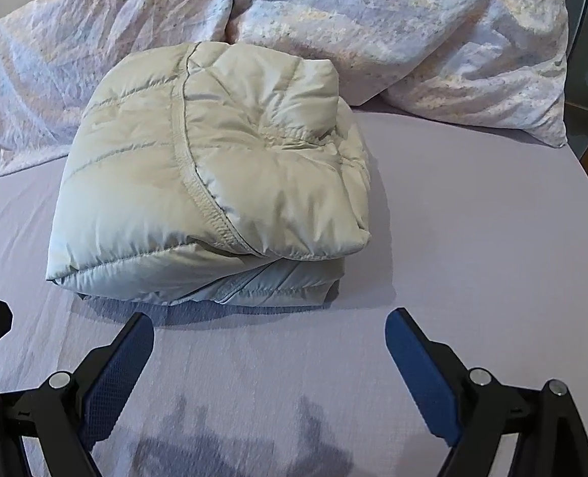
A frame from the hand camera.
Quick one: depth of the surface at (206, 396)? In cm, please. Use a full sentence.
The surface at (206, 396) has a depth from the camera of 24.2 centimeters.

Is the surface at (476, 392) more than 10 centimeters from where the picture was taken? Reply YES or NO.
NO

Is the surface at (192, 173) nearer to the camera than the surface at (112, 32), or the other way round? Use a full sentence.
From the camera's viewpoint, the closer of the surface at (112, 32) and the surface at (192, 173) is the surface at (192, 173).

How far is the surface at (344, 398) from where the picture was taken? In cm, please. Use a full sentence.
Looking through the camera, the surface at (344, 398) is about 24.1 centimeters away.

